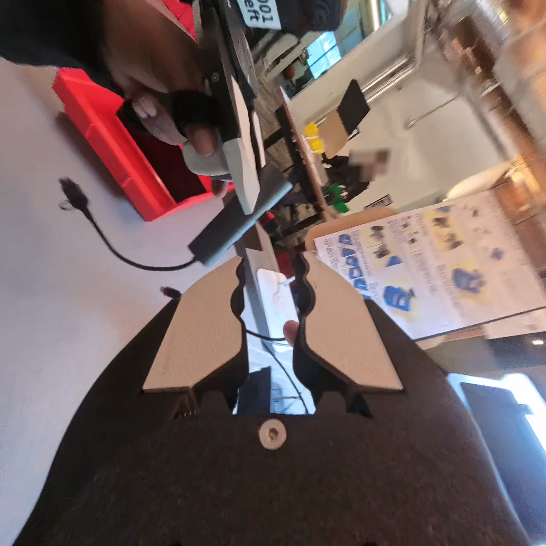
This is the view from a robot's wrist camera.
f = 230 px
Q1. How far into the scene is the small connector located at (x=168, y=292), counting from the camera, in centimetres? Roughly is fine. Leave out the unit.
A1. 37

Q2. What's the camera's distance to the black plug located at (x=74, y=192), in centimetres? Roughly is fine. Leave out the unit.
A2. 30

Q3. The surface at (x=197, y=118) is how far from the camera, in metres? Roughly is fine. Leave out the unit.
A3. 0.16

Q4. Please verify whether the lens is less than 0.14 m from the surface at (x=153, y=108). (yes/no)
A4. no

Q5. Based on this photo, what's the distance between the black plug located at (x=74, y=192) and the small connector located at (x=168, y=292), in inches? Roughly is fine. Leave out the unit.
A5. 7

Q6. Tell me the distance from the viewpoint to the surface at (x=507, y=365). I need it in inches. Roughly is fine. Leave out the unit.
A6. 161

